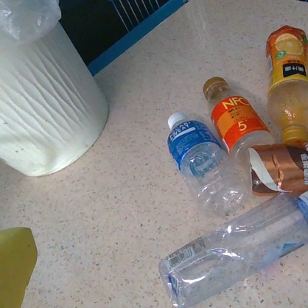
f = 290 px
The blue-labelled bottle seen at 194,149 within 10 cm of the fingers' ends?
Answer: nope
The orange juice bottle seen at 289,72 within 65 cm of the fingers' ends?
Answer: yep
